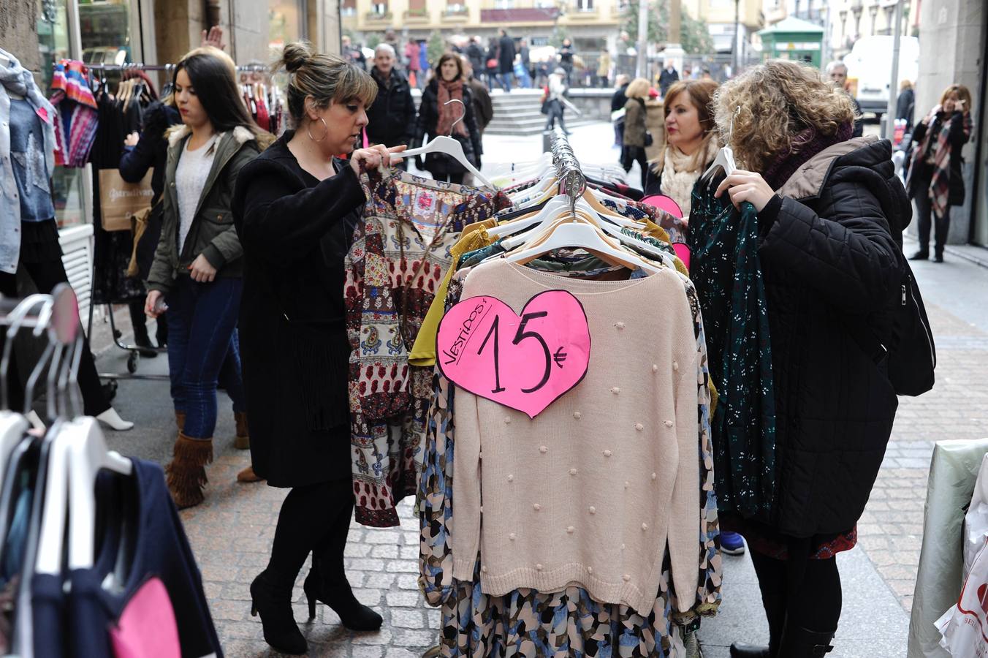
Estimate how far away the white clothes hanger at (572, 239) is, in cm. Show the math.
Opposite edges: (507, 259), (654, 265)
Actual size ≈ 34.4 cm
Size in the image = sqrt((654 - 507)^2 + (265 - 259)^2) = 147 px
Focal length ≈ 960 px
Distance = focal length * actual size / size in the image = 960 * 34.4 / 147 = 224.7 cm
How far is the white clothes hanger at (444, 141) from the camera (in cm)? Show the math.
Opposite edges: (392, 155), (495, 190)
Actual size ≈ 31.6 cm
Size in the image = sqrt((495 - 392)^2 + (190 - 155)^2) = 109 px
Distance = focal length * actual size / size in the image = 960 * 31.6 / 109 = 278.3 cm
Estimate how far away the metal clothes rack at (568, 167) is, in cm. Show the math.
Opposite edges: (560, 134), (575, 212)
Actual size ≈ 20.6 cm
Size in the image = sqrt((575 - 560)^2 + (212 - 134)^2) = 79 px
Distance = focal length * actual size / size in the image = 960 * 20.6 / 79 = 250.3 cm
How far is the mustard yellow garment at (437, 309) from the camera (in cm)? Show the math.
Opposite edges: (483, 221), (414, 366)
Actual size ≈ 41.7 cm
Size in the image = sqrt((483 - 414)^2 + (366 - 221)^2) = 161 px
Distance = focal length * actual size / size in the image = 960 * 41.7 / 161 = 248.6 cm
